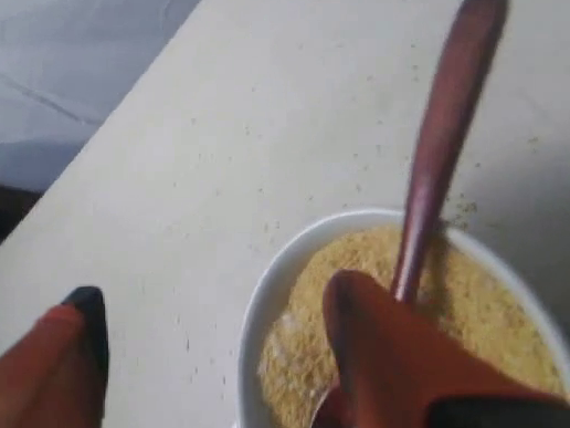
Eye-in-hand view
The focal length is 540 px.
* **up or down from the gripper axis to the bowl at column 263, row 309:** Down
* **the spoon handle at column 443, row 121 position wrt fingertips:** Right 6.2 cm, up 3.5 cm and forward 4.5 cm
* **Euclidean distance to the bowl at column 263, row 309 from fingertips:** 9.5 cm
